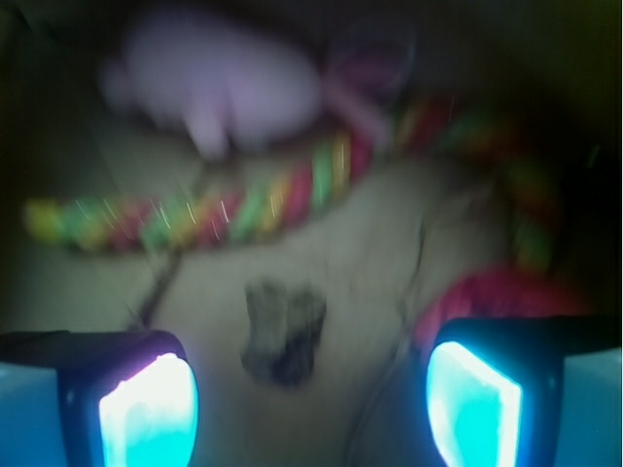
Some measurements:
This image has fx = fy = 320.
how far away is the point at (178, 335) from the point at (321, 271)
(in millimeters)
Just about 70 millimeters.
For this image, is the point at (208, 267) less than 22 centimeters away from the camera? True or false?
true
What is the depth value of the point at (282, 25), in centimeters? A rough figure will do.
Maybe 12 centimeters.
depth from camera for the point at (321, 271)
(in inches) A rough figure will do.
It's about 6 inches away.
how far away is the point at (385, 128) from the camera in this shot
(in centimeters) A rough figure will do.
It's about 12 centimeters away.
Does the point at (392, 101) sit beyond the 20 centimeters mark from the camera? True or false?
false
